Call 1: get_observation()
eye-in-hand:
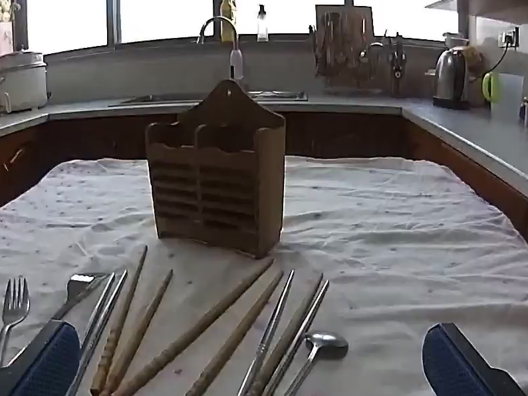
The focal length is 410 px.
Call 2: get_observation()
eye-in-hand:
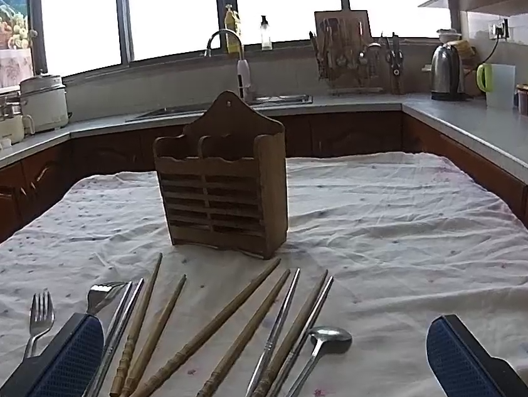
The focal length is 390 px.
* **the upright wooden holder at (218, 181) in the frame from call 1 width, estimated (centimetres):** 16.2
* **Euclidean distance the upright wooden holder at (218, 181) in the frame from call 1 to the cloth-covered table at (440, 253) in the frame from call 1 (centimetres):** 26.7
